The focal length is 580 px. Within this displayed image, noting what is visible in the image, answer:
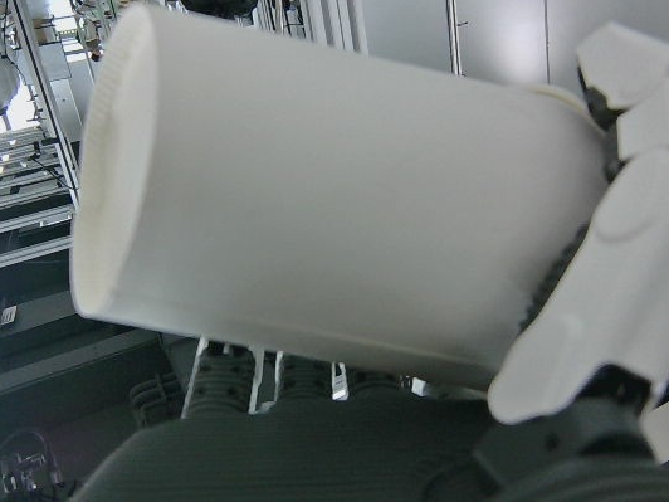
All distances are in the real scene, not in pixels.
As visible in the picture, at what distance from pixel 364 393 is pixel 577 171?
0.225 feet

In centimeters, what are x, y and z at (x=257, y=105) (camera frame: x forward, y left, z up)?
(10.8, 1.4, 2.7)

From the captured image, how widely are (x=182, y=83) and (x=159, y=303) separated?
0.046m

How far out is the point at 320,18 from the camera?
611 mm

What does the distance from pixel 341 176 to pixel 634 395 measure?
2.39 inches

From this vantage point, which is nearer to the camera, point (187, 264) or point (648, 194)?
point (648, 194)

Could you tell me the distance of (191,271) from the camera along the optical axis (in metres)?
0.116

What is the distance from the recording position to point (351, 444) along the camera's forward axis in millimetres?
109

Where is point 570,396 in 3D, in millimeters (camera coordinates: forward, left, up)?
(88, -35, -22)

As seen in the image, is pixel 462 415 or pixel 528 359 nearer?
pixel 528 359

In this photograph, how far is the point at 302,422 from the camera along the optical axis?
0.372 feet

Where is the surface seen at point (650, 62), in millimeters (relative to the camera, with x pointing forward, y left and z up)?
(110, -59, 35)

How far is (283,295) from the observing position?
119 millimetres

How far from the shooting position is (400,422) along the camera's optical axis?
0.116m

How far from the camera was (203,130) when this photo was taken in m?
0.105

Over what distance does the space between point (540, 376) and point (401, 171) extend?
0.147 ft

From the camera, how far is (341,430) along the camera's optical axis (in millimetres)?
112

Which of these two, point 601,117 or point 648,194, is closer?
point 648,194

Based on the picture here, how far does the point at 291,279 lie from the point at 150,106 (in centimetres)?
4.2

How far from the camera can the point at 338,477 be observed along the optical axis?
0.333 feet

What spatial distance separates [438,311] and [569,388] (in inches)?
1.49
